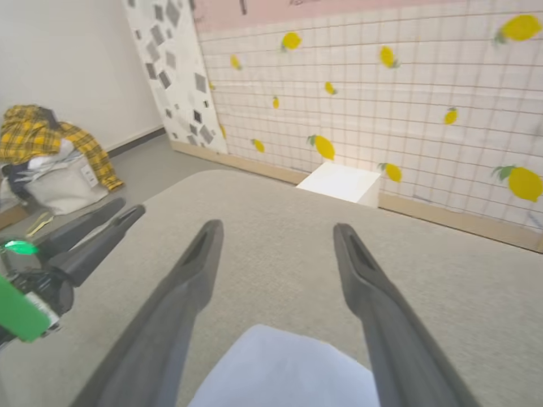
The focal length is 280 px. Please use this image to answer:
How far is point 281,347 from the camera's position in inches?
10.99

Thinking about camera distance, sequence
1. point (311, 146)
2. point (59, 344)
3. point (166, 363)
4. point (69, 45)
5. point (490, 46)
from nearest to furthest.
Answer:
point (166, 363) → point (59, 344) → point (490, 46) → point (311, 146) → point (69, 45)

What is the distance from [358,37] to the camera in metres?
0.777

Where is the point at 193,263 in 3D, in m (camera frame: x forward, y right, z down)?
(0.086, -0.024, 0.019)

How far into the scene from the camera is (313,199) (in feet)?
1.649

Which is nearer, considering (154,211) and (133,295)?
(133,295)

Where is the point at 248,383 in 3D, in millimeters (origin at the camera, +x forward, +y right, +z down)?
(257, -21, 167)

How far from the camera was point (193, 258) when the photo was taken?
8.9 centimetres

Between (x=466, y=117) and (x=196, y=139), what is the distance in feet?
4.247

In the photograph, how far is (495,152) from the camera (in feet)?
2.356

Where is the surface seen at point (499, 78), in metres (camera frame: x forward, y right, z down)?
(0.638, 0.529, -0.290)

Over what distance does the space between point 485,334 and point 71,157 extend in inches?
64.45

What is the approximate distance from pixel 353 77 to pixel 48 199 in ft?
4.816

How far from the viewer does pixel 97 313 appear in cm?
35.9

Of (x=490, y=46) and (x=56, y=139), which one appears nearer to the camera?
(x=490, y=46)

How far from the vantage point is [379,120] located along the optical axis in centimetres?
86.6

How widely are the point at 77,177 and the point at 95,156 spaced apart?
0.537 feet

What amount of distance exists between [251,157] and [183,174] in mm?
453

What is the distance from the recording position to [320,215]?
1.493ft

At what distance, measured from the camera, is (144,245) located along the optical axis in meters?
0.459

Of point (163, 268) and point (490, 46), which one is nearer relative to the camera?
point (163, 268)

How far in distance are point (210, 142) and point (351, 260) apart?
5.027ft

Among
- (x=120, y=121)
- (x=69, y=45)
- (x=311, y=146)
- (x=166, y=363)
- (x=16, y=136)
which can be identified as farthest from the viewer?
(x=120, y=121)
